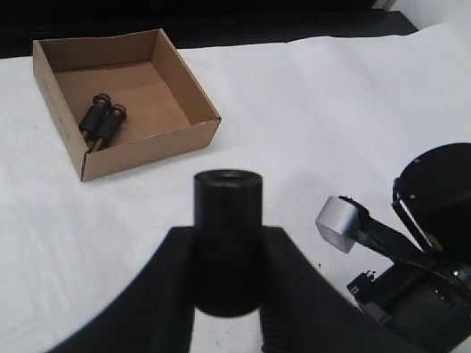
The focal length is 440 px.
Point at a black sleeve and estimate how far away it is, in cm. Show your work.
Position in the image: (228, 204)
Edges: (227, 169), (227, 316)
Size in pixels = 316 - 169 = 147 px
True size ≈ 3.7 cm
Depth = focal length × true size / size in pixels = 440 × 3.7 / 147 = 11.1 cm
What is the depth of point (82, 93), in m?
0.486
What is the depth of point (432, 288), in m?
0.282
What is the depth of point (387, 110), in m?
0.651
